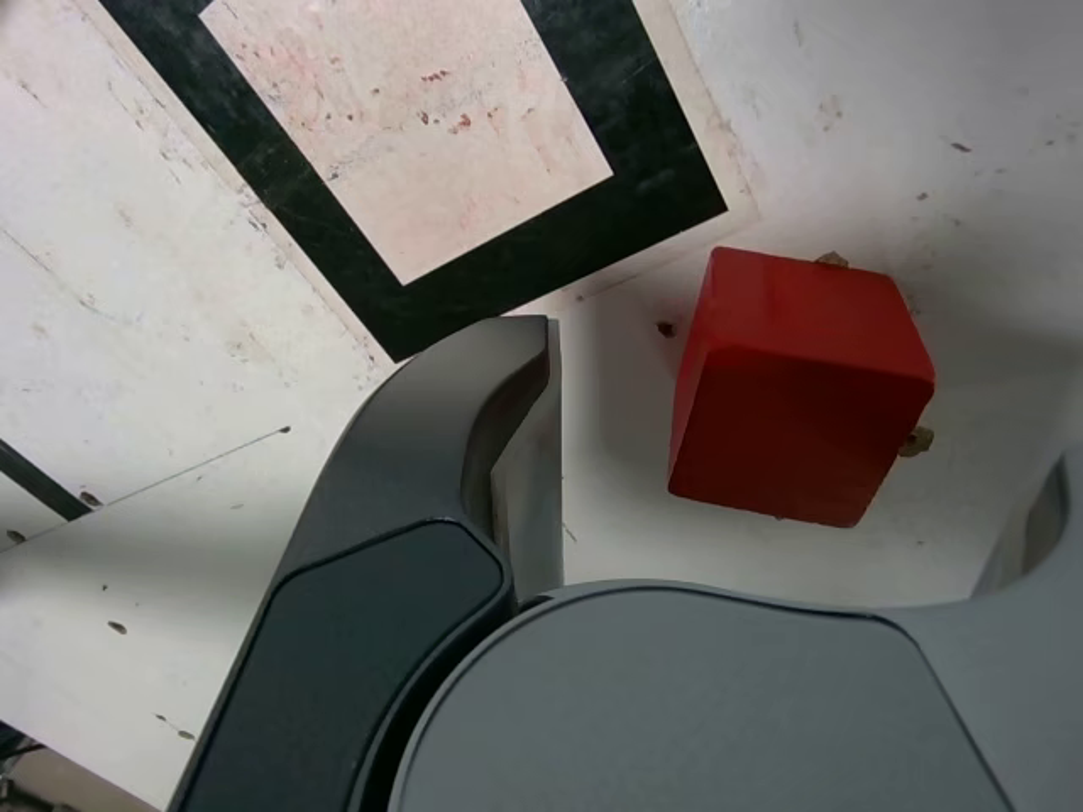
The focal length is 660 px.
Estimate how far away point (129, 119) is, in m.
0.155
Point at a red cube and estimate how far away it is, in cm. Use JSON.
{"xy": [802, 396], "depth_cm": 12.1}
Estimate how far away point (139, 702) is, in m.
0.388
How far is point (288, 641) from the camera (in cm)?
6.6
